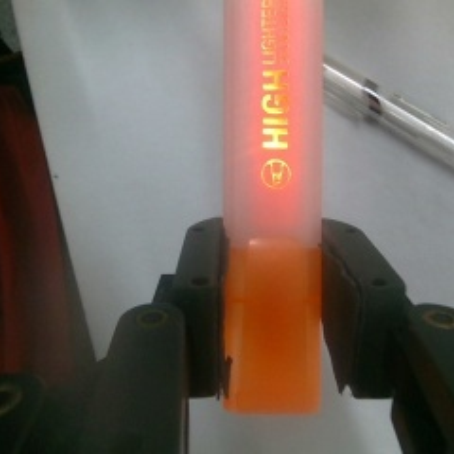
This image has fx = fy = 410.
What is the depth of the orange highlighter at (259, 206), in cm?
8.2
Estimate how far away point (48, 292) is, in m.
0.26
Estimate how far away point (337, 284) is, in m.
0.08
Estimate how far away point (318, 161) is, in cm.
8.2
